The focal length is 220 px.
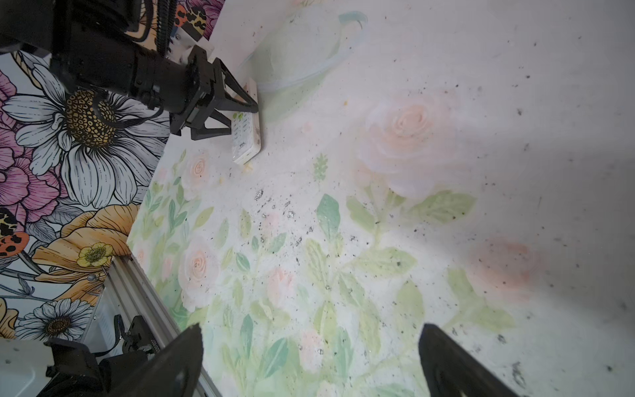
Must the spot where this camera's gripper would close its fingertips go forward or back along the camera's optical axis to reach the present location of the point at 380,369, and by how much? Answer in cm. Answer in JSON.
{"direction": "forward", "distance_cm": 10.8}

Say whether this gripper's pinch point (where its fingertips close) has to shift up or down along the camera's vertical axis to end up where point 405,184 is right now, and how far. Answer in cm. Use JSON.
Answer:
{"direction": "up", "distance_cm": 7.4}

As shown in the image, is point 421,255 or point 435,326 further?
point 421,255

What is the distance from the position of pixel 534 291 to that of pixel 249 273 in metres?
0.292

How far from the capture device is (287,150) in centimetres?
32.2

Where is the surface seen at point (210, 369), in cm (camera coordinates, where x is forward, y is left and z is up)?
(31.1, 14.1, -20.8)

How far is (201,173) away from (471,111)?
425 millimetres

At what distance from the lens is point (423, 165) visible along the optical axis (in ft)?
0.724

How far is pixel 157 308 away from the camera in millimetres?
413

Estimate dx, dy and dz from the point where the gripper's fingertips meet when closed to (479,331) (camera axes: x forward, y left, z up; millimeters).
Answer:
(79, -132, -38)

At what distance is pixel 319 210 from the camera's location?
0.272 meters

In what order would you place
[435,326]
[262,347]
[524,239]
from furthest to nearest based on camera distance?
[262,347] → [524,239] → [435,326]

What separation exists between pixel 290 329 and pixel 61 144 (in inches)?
21.88

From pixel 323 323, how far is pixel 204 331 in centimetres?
20.6

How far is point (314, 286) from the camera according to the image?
254mm

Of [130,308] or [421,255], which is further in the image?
[130,308]

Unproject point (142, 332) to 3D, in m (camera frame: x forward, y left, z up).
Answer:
(0.406, 0.310, -0.208)

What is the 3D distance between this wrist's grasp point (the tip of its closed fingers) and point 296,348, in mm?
183

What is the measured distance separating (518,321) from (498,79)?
0.193 meters

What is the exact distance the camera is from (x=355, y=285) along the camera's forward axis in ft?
0.757

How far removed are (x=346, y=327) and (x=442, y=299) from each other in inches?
3.65

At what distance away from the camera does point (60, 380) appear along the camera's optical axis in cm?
24.7

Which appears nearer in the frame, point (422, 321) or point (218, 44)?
point (422, 321)

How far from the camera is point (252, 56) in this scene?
1.387 ft

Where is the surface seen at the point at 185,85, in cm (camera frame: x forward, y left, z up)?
(27.6, 15.7, 14.5)

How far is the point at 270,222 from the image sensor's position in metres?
0.310

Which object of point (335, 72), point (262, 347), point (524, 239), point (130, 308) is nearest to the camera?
point (524, 239)
